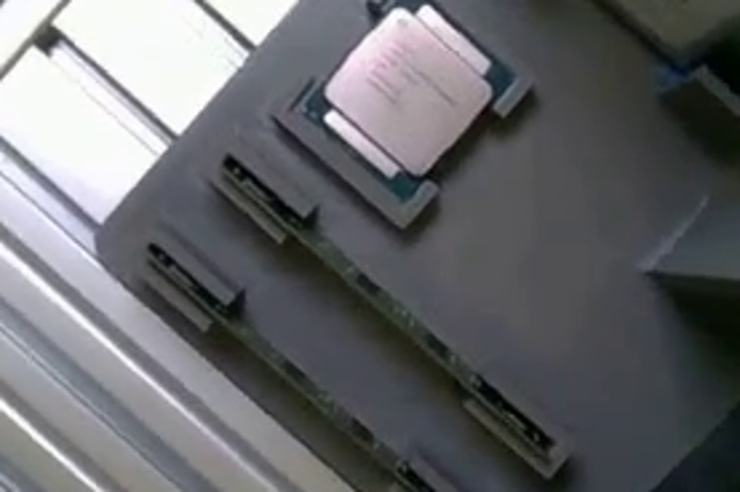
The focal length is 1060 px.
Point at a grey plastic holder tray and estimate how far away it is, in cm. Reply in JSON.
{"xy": [442, 327], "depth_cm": 34.8}
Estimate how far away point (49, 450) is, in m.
0.361
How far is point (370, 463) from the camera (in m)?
0.355
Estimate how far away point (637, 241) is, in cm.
34.7
